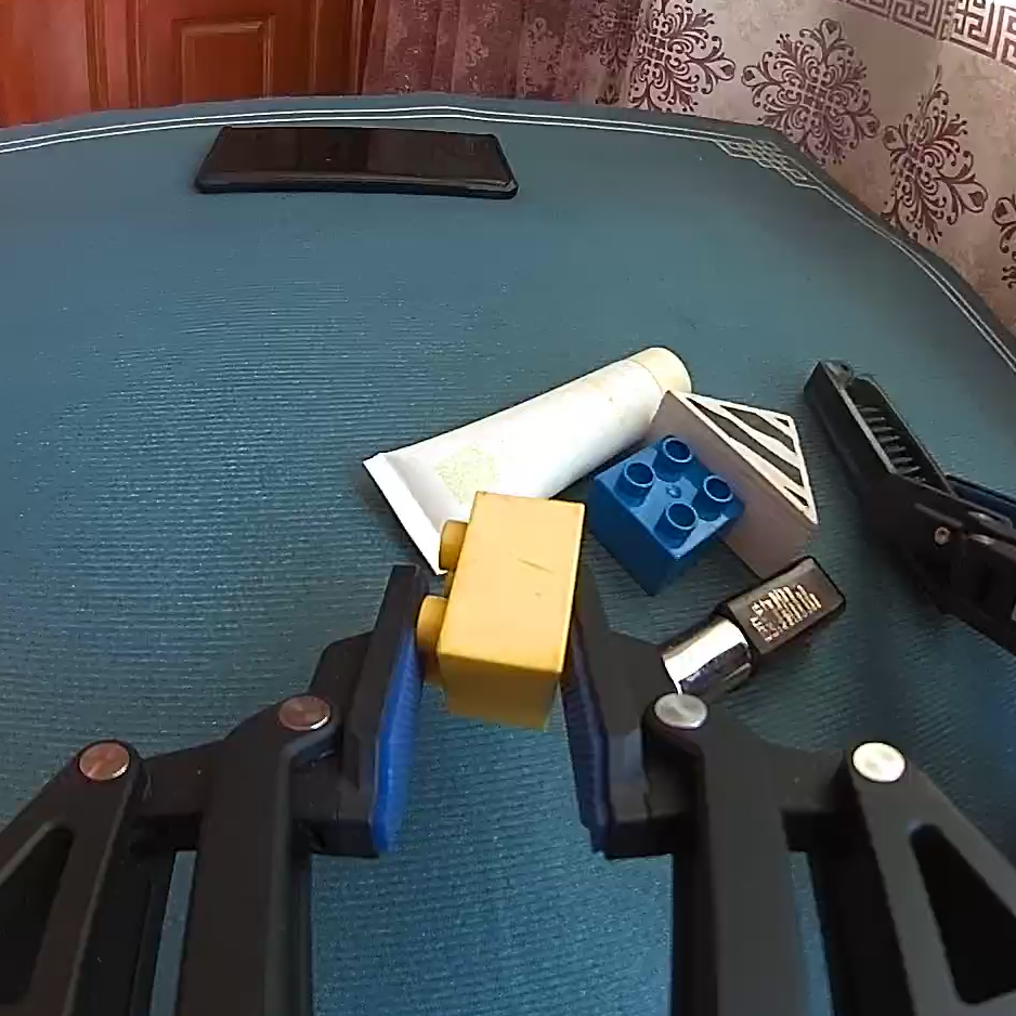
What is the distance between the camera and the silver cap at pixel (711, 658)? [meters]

Looks like 0.139 meters.

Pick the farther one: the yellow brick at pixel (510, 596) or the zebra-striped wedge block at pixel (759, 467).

The zebra-striped wedge block, it's more distant.

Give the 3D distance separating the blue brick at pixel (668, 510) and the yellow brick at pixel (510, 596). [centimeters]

I get 7.4 centimeters.

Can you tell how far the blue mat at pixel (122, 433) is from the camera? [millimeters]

182 millimeters.

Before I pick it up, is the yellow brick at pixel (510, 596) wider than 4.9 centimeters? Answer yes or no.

No

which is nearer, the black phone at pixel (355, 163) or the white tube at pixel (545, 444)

The white tube is the nearer one.

